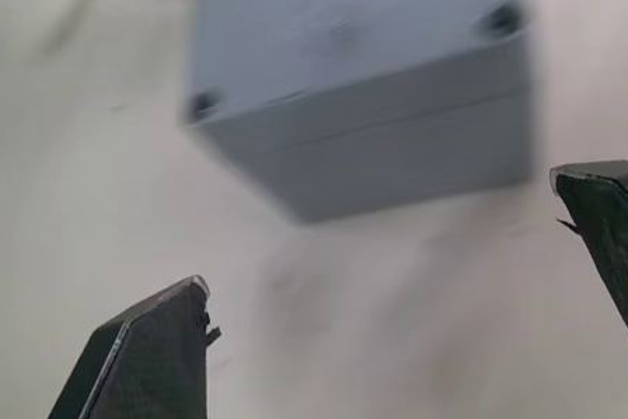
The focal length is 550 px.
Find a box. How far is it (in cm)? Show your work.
Position in the image: (352, 51)
Endpoints: (188, 52), (529, 52)
Size in pixels = 529 − 188 = 341 px
Real size ≈ 7.1 cm
Depth = focal length × real size ÷ size in pixels = 550 × 7.1 ÷ 341 = 11.5 cm
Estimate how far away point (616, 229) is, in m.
0.08
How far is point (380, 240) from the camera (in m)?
0.15
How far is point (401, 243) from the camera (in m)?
0.14
